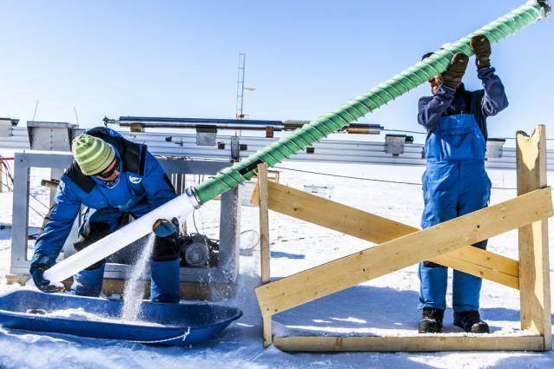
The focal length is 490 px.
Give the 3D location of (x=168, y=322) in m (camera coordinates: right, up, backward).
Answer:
(-0.74, -0.94, -3.31)

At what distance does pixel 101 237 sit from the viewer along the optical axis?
3.58 m

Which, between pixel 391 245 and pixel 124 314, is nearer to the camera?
pixel 391 245

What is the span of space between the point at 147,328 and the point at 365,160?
2611mm

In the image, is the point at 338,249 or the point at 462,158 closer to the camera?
the point at 462,158

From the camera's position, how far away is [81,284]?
3.58m

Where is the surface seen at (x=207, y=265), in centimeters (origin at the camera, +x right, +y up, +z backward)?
(-60, -70, -419)

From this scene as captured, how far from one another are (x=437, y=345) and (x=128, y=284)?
246 centimetres

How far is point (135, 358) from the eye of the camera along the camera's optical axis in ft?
8.64

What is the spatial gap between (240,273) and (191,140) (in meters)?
1.51

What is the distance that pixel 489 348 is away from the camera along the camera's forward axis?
284cm

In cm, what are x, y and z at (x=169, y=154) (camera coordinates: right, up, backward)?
(-100, 28, -448)

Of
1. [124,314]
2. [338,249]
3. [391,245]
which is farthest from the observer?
[338,249]

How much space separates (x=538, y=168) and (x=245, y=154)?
2569 mm

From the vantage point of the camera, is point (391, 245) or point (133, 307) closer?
point (391, 245)

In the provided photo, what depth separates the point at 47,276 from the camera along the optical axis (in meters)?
3.22

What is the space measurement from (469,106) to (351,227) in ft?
3.72

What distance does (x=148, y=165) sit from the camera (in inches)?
132

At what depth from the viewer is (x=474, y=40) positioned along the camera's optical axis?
9.41 ft

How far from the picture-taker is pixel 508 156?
4445mm

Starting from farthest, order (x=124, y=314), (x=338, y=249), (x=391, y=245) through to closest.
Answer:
(x=338, y=249) → (x=124, y=314) → (x=391, y=245)

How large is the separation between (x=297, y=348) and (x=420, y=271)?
105cm

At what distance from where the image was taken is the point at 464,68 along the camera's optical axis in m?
2.93
